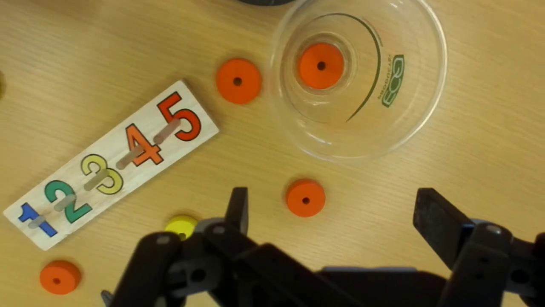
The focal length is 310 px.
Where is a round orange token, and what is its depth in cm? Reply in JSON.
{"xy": [305, 194], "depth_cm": 29.5}
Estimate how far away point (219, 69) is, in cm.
25.7
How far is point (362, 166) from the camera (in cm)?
29.6
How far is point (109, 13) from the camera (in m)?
0.250
